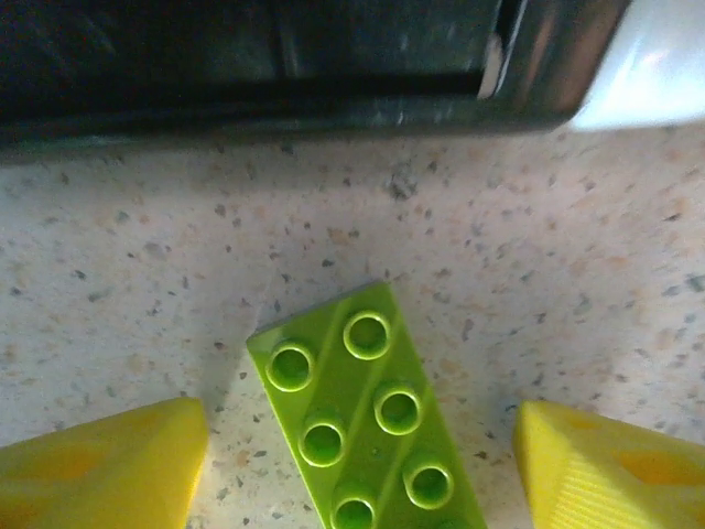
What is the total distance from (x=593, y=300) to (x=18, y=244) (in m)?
0.130

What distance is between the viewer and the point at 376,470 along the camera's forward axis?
0.281 feet

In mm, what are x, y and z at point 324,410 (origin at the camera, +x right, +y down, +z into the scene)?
(-6, 29, 85)

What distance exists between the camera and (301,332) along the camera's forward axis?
3.35 inches

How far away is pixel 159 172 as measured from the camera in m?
0.094

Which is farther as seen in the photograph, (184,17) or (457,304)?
(457,304)

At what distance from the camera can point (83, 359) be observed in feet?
0.310

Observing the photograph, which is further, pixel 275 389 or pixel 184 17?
pixel 275 389

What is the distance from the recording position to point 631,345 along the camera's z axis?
98 millimetres

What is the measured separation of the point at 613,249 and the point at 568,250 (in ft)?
0.034

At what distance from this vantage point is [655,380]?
99 mm

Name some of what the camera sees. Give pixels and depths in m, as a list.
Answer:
- lime green lego (369, 430): 0.085 m
- white bin (650, 66): 0.058 m
- black bin (277, 66): 0.058 m

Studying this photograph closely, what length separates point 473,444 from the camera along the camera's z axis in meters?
0.098

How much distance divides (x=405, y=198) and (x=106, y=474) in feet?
0.242

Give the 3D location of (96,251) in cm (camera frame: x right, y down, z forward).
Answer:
(-5.7, -0.3, 9.4)

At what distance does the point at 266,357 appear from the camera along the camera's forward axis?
8.5cm
